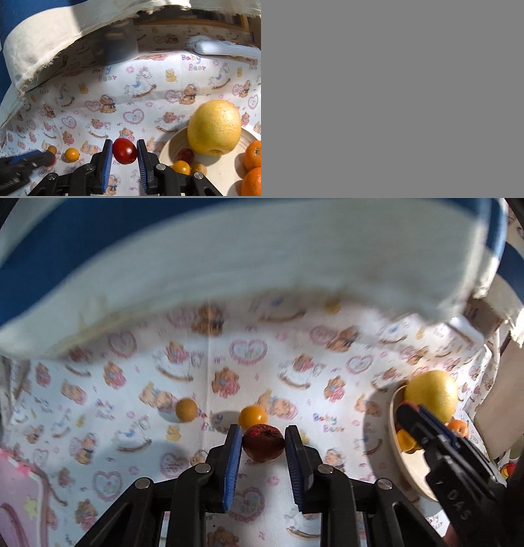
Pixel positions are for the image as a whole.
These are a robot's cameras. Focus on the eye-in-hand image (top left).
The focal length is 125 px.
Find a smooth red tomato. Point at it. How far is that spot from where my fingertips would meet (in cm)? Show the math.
Where the fingertips would meet: at (125, 145), depth ≈ 12.9 cm
Smooth red tomato: at (124, 150), depth ≈ 11.1 cm
Forward = object depth − fingertip depth = 11.1 − 12.9 = -1.8 cm
Right of the fingertips ≈ -0.1 cm
Down from the fingertips ≈ 0.0 cm
Straight-line distance = √(forward² + right² + down²) = √((-1.8)² + (-0.1)² + 0.0²) = 1.8 cm
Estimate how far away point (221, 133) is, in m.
0.12
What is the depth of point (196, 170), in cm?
13.2
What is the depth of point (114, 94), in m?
0.19
